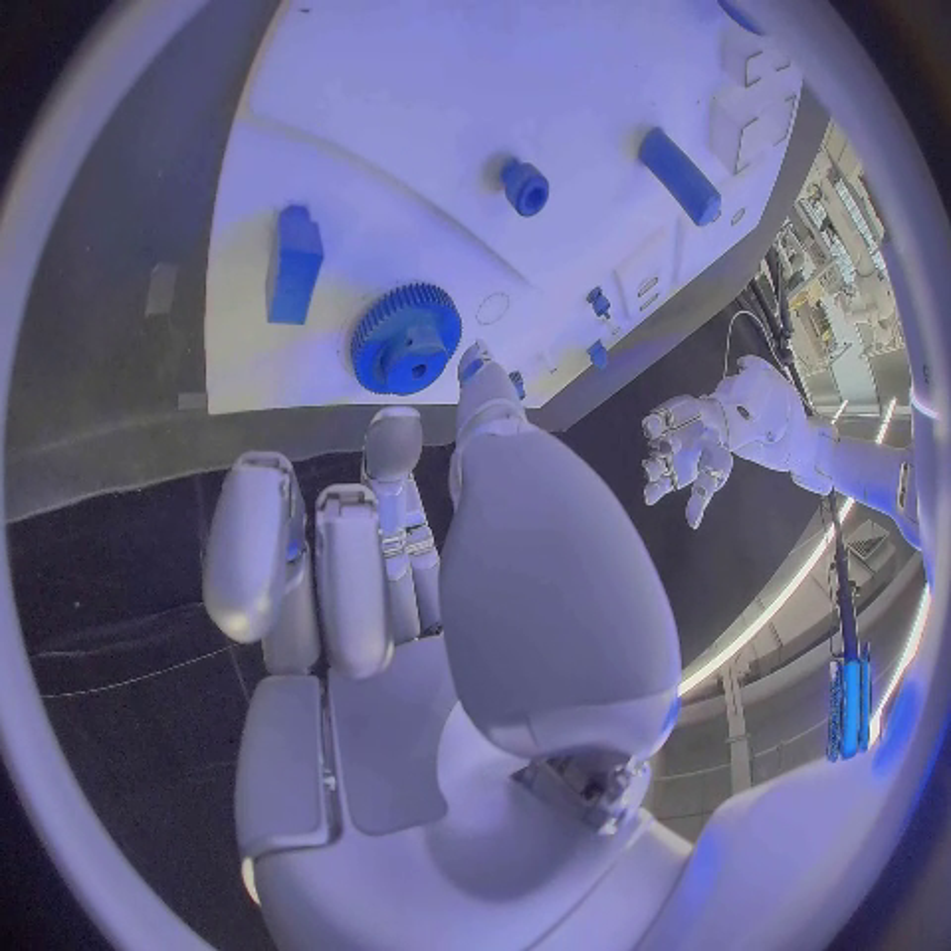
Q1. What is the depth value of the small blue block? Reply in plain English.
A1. The camera sees the small blue block at a depth of 52 millimeters.

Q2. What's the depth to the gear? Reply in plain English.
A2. In camera coordinates, the gear has a depth of 115 millimeters.

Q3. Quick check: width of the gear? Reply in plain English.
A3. The gear is approximately 56 millimeters in width.

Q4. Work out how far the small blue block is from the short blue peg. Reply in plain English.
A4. The direct distance between the small blue block and the short blue peg works out to 69 millimeters.

